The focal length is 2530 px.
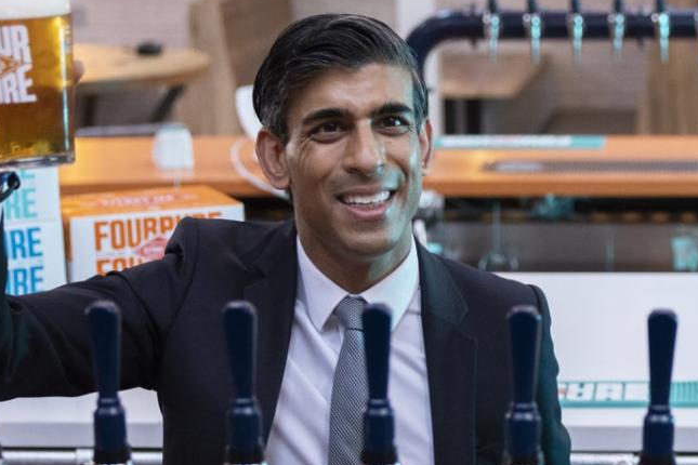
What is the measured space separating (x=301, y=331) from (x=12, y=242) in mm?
1370

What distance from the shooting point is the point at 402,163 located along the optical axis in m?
2.59

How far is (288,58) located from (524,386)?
35.3 inches

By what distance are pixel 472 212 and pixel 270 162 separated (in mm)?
3544

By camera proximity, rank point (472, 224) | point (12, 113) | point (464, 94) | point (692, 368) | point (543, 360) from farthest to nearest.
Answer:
1. point (464, 94)
2. point (472, 224)
3. point (692, 368)
4. point (543, 360)
5. point (12, 113)

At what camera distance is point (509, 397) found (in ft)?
8.86

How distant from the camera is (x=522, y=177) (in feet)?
20.5

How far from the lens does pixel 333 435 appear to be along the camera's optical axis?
2.56 metres

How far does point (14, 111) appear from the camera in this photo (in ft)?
7.36

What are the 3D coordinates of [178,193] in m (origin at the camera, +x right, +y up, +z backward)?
(-0.30, 0.07, -4.49)

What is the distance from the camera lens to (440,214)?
6.08 meters

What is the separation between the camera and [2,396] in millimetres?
2604

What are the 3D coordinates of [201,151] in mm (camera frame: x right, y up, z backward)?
(-398, 218, -6837)

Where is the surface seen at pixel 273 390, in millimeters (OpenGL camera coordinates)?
(-80, -167, -2661)

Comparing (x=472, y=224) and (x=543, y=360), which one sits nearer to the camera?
(x=543, y=360)

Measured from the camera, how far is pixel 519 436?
1.82 meters

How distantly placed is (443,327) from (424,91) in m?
0.26

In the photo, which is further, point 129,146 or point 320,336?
point 129,146

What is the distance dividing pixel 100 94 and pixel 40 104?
1112 cm

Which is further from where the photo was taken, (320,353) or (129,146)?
(129,146)

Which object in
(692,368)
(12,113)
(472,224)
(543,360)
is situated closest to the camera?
(12,113)

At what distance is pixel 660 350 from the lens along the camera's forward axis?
1762mm

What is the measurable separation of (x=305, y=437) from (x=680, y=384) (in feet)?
4.21
